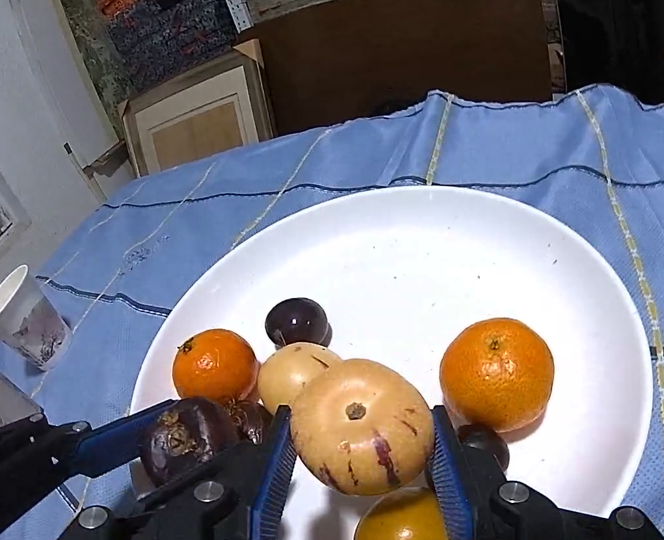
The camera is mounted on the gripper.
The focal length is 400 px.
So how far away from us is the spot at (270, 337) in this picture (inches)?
approx. 8.5 inches
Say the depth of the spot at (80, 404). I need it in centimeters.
approx. 26.0 centimeters
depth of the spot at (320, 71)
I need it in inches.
approx. 43.8 inches
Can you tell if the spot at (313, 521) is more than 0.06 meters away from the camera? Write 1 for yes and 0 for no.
1
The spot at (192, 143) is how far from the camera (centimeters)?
approx. 131.3 centimeters
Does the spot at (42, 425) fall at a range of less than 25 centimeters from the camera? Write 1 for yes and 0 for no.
1
